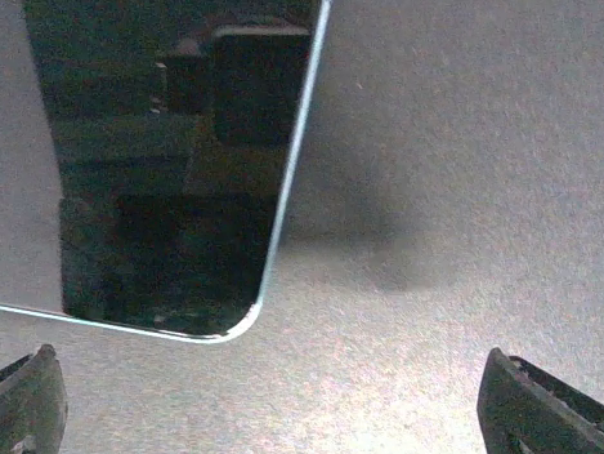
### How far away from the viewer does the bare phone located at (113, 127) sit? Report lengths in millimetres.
Close to 93 mm.

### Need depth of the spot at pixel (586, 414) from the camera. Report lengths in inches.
Maybe 2.8 in.

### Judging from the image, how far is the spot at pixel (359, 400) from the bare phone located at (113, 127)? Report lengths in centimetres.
The distance is about 8.2 cm.

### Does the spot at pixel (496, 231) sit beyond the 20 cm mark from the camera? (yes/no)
No.

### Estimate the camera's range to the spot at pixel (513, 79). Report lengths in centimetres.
About 10.7 cm from the camera.

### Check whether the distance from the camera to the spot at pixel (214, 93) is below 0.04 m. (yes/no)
No.

